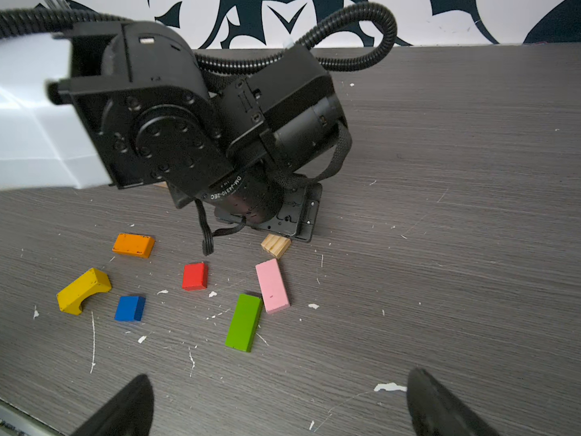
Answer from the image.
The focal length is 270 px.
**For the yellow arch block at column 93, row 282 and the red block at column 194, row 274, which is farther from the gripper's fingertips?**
the yellow arch block

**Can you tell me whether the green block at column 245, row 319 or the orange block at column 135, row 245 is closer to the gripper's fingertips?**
the green block

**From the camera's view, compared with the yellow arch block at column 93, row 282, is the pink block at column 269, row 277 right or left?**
right

